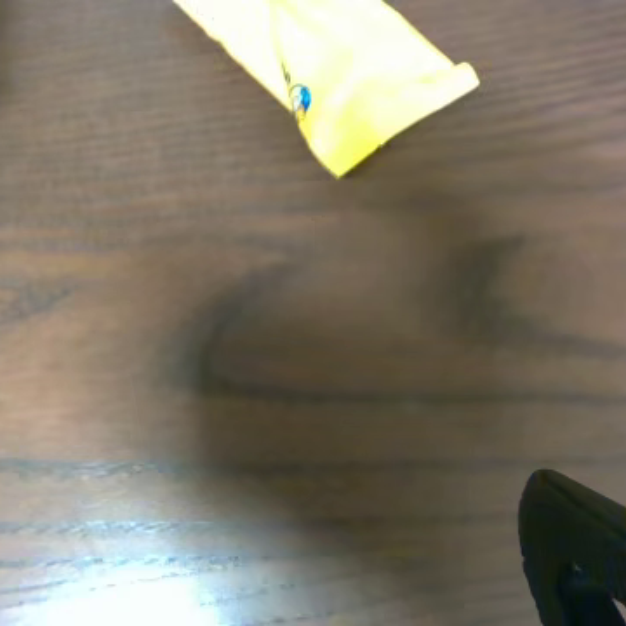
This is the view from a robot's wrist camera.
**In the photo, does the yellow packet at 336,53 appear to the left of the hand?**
No.

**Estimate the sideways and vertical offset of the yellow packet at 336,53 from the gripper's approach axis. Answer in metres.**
Right by 0.032 m; up by 0.071 m.

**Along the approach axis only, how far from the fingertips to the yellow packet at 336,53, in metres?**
0.134 m.

